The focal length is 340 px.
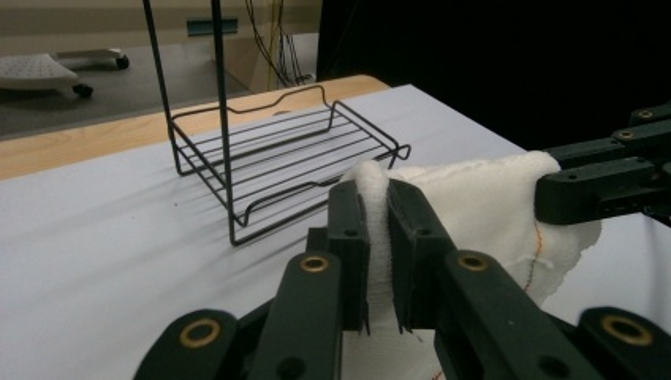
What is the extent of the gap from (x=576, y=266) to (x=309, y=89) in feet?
1.43

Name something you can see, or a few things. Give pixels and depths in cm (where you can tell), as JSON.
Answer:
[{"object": "cloth", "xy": [475, 208], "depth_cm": 11.6}, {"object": "wire rack", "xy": [277, 159]}]

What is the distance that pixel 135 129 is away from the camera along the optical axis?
0.41 metres

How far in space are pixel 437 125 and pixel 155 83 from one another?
5.369ft

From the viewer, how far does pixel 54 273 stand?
240 millimetres

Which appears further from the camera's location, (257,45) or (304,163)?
(257,45)

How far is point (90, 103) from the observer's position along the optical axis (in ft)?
4.82

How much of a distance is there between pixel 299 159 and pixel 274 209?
88 millimetres

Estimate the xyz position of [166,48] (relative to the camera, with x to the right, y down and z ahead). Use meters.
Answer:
(-1.000, -0.839, 2.017)

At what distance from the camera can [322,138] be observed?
435mm

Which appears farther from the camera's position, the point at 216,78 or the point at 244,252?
the point at 216,78

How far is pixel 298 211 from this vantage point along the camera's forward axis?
1.087ft

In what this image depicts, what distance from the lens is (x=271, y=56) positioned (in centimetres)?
162.5

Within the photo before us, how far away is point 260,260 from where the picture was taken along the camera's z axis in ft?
0.92

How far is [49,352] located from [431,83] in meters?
1.29

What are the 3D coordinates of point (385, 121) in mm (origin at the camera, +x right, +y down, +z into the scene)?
(72, -102, 505)

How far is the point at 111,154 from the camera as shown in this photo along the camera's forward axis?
0.37m

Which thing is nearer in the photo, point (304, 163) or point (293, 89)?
point (304, 163)
